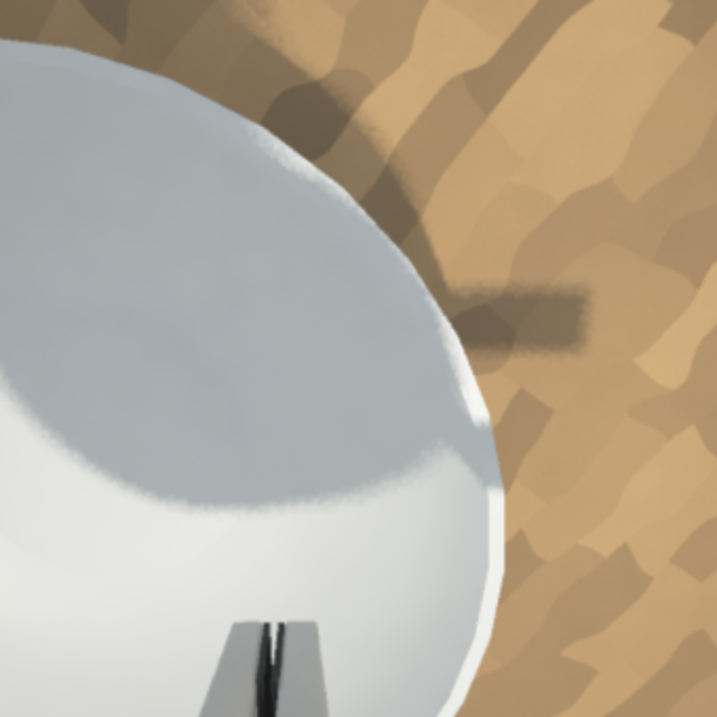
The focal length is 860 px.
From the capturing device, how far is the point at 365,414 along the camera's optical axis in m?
0.198

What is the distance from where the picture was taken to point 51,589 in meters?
0.229

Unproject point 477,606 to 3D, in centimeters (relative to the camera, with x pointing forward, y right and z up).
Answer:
(17.1, 2.4, -5.0)

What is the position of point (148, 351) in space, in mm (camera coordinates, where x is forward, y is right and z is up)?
(210, -52, 2)

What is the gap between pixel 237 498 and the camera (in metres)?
0.222

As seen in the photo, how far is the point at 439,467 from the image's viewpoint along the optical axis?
0.597ft

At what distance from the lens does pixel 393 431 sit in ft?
0.634

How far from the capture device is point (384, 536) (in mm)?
203

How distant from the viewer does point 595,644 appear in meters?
0.240

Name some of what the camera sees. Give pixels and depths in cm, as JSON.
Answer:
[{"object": "bowl", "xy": [79, 439], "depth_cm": 21.7}]

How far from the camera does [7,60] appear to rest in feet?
0.458
